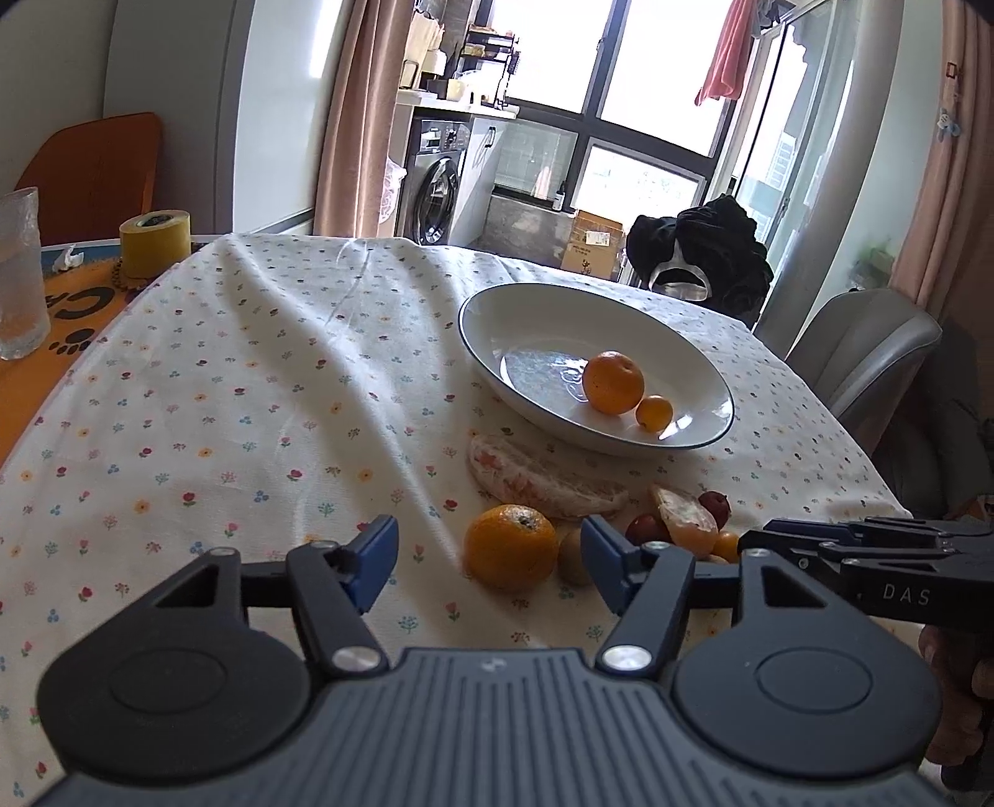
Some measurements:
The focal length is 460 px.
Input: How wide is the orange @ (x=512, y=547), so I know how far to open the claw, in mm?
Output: 39 millimetres
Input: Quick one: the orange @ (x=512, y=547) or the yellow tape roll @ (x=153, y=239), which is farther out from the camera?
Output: The yellow tape roll
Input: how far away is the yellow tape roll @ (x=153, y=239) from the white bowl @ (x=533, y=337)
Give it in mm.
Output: 373 millimetres
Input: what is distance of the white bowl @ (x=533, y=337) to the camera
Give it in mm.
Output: 364 millimetres
